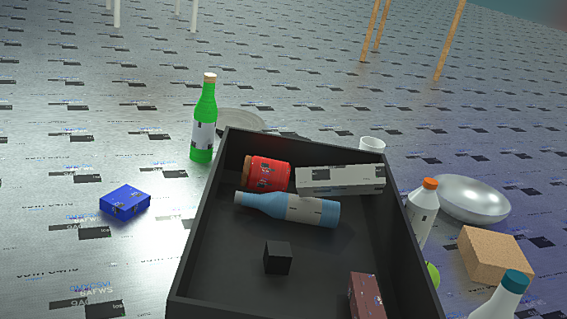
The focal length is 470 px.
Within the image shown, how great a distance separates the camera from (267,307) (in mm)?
809

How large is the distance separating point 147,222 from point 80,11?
183.8 centimetres

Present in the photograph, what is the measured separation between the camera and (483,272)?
0.981 m

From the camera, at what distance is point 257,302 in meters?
0.816

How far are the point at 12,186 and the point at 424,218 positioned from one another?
34.47 inches

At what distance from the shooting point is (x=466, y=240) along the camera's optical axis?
105.9 centimetres

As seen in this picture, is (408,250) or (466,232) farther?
(466,232)

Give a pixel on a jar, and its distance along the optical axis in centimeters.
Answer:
(264, 174), 104.3 centimeters

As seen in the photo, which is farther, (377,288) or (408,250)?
(408,250)

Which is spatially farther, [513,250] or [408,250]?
[513,250]

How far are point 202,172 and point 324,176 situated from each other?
1.205ft

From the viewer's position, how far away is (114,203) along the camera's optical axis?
94.5 cm

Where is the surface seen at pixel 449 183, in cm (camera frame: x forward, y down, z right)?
(130.4, 6.5, 44.9)

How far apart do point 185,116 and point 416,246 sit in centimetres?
86.2

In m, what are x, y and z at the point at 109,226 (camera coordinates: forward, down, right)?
(0.921, 0.133, -0.348)

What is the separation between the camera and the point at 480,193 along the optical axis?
1.290 metres

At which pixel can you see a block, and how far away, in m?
(277, 257), 0.868 m

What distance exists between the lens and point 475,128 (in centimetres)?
185.5

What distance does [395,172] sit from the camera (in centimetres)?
137.9
